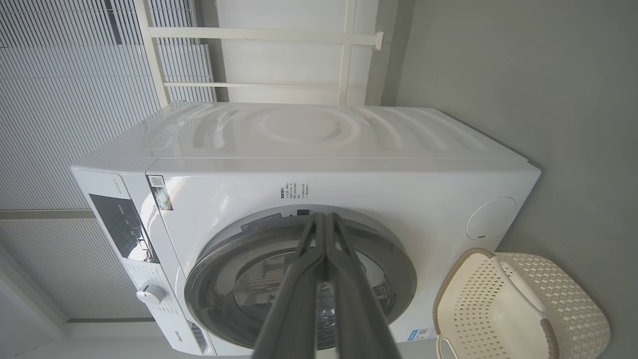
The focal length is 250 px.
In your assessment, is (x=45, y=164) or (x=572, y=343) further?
(x=45, y=164)

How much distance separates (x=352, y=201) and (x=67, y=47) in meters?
1.586

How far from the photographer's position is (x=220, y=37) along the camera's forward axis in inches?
42.21

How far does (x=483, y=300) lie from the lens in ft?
1.882

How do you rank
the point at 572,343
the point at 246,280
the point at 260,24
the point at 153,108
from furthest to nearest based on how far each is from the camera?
the point at 153,108 > the point at 260,24 > the point at 246,280 > the point at 572,343

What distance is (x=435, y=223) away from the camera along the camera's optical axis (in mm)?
484

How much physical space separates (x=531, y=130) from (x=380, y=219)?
1.208ft

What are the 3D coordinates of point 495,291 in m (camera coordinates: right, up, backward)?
(0.417, -0.215, -0.555)

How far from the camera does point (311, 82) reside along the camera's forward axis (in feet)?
4.097

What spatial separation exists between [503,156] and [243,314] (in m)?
0.674

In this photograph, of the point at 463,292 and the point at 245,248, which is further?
the point at 463,292

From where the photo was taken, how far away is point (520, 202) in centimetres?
47.7

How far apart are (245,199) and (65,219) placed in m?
1.753

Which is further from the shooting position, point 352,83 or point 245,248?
point 352,83

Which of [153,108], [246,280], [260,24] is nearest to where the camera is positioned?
[246,280]

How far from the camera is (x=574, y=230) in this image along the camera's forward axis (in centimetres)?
40.7

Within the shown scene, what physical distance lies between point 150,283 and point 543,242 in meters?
0.816

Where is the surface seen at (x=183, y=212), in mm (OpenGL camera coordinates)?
(-229, -22, -419)

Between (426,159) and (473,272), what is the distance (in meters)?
0.273

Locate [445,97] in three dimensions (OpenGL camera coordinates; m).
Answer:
(0.415, 0.325, -0.772)

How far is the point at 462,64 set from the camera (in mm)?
691

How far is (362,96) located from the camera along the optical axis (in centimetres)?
131.8

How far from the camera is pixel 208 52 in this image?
45.66 inches
